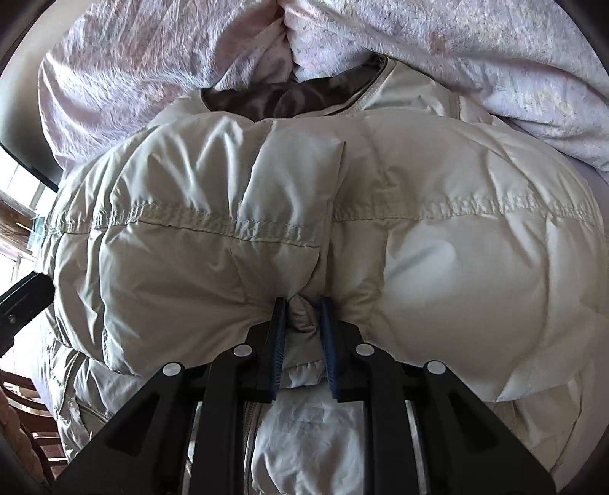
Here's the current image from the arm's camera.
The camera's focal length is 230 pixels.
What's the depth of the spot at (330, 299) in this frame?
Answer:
Approximately 0.108 m.
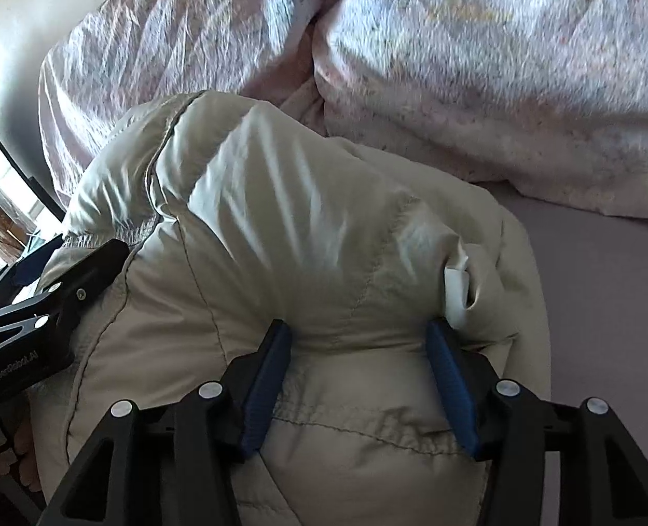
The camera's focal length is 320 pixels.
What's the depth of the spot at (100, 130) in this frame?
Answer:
Approximately 0.277 m.
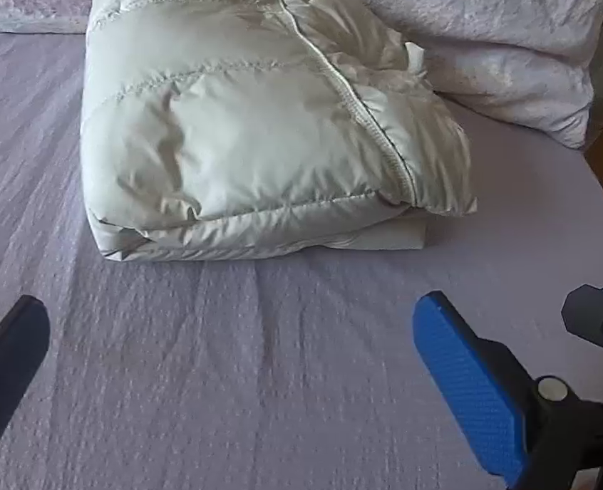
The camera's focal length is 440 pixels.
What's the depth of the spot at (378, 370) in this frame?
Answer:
Approximately 0.309 m.
